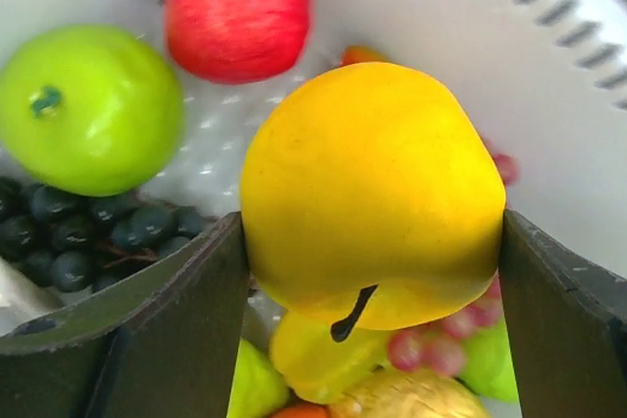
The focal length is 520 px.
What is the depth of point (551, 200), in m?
0.28
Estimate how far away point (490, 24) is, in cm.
21.8
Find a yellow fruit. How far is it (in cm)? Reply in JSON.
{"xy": [406, 410], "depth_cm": 24.2}
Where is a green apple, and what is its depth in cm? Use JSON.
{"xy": [87, 110], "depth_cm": 20.9}
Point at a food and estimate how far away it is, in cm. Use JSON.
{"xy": [236, 16], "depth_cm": 23.2}
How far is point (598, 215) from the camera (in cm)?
26.0
